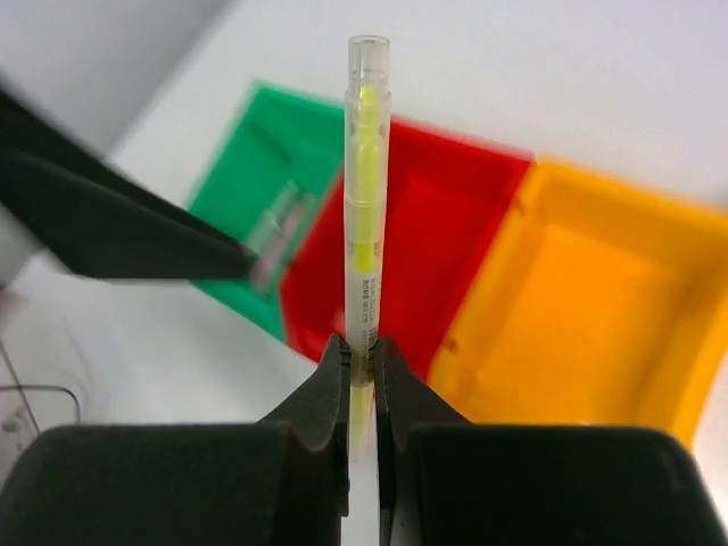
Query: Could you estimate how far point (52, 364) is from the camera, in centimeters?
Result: about 47.7 cm
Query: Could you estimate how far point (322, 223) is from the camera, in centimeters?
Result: about 30.3 cm
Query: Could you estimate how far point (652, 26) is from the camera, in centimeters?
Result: about 33.9 cm
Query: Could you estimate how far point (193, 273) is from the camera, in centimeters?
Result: about 15.1 cm
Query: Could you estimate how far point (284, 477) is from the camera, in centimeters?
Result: about 3.9 cm
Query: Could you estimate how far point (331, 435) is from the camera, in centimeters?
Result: about 6.9 cm
